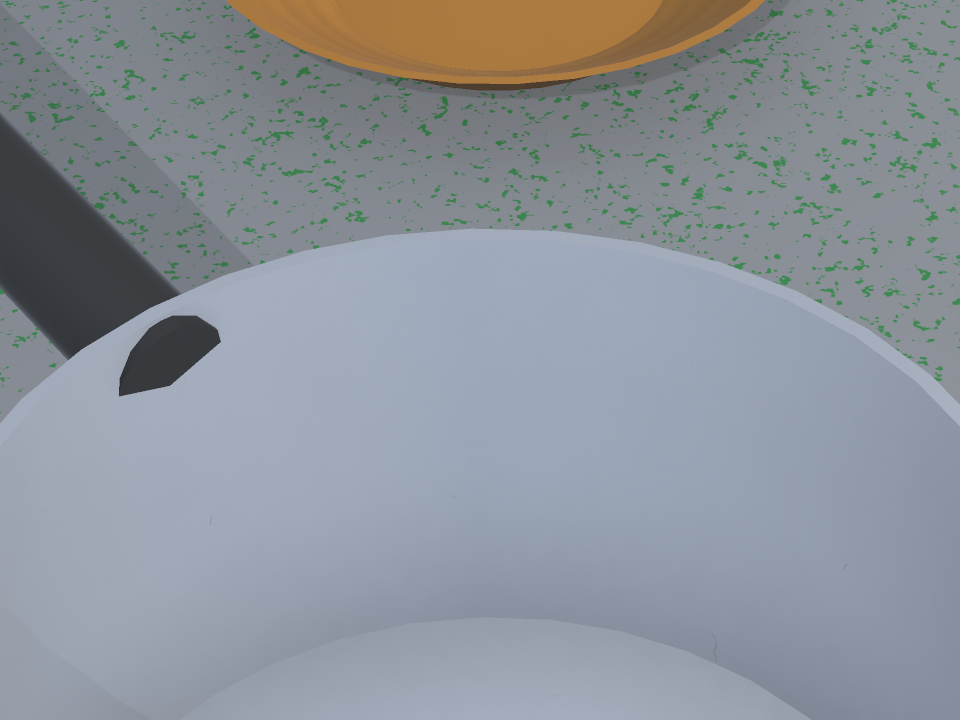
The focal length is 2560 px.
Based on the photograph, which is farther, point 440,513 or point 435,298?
point 440,513

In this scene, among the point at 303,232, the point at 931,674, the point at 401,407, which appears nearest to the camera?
the point at 931,674

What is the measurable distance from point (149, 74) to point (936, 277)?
209 mm

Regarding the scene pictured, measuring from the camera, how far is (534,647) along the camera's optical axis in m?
0.495

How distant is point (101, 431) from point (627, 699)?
4.65 inches

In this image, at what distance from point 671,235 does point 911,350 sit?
0.218 ft

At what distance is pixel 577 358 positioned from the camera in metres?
0.458

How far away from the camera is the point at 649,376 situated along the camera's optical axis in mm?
456

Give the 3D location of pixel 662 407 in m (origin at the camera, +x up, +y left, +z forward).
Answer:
(-0.009, -0.033, 0.459)

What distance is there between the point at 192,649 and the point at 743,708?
104 mm

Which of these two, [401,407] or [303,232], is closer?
[401,407]

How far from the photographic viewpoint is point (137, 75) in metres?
0.656

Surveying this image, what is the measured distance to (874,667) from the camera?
455 millimetres

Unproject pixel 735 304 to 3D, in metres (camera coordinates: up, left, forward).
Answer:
(0.009, -0.044, 0.438)

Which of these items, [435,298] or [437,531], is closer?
[435,298]

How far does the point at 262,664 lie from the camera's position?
49.1 cm

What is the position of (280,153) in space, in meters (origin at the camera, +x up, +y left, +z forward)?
(0.051, 0.049, 0.629)

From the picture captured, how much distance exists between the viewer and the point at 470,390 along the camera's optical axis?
1.527ft

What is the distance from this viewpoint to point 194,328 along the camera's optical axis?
17.04 inches

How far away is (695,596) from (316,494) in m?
0.074

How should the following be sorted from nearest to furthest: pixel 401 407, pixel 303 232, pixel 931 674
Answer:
pixel 931 674, pixel 401 407, pixel 303 232

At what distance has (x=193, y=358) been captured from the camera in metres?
0.439

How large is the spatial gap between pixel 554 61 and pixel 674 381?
21.3 cm
